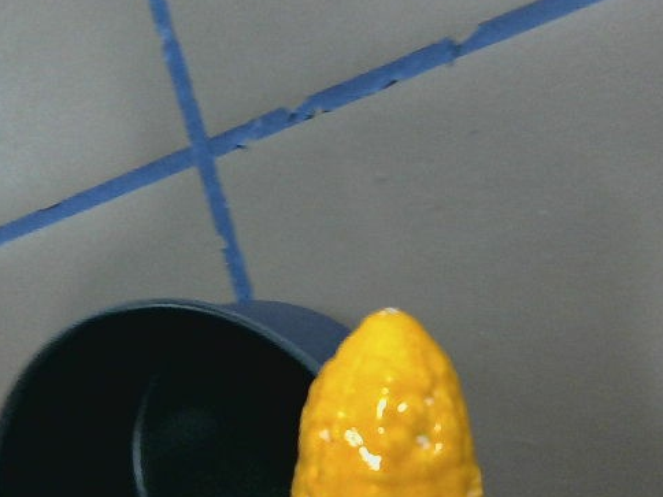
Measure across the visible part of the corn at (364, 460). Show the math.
True size ≈ 3.5 cm
Opposite edges: (299, 460), (476, 460)
Size in the image = 476 − 299 = 177 px
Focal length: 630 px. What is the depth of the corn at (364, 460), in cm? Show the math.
Depth = focal length × true size / size in the image = 630 × 3.5 / 177 = 12.5 cm
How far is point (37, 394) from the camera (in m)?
0.256
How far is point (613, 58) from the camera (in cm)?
24.8
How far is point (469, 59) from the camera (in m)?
0.266
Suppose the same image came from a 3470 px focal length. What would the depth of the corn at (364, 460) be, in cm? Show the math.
Depth = focal length × true size / size in the image = 3470 × 3.5 / 177 = 68.6 cm
